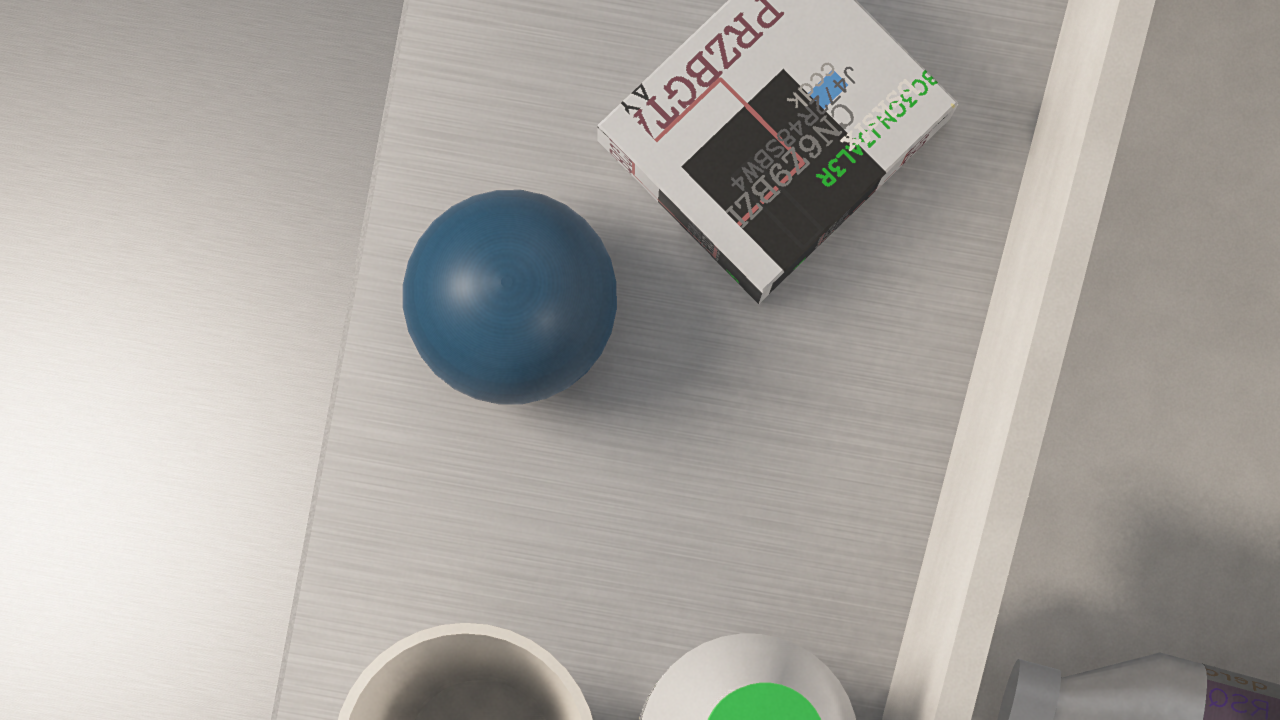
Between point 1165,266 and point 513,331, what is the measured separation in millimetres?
218

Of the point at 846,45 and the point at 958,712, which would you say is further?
the point at 846,45

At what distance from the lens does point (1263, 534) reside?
102.7cm

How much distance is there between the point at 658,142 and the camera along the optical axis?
3.328ft

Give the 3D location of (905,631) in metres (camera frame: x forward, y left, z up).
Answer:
(1.022, -0.084, -0.086)

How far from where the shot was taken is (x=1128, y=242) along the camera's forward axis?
3.403 feet

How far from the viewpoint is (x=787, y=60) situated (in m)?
1.018

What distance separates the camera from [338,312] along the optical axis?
1.737 m

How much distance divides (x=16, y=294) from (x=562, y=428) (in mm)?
772

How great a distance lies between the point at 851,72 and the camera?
3.339 feet

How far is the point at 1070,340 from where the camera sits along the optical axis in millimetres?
1033

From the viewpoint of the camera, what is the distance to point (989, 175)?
104.3cm

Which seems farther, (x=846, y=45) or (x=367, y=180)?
(x=367, y=180)

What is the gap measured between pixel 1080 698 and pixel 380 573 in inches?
8.80

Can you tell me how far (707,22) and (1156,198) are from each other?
156 mm

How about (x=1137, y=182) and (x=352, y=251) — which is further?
(x=352, y=251)

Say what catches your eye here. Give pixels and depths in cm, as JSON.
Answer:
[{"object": "box", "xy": [775, 129], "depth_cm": 101.5}]

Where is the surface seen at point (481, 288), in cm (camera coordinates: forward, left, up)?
(97.0, 4.8, 2.1)
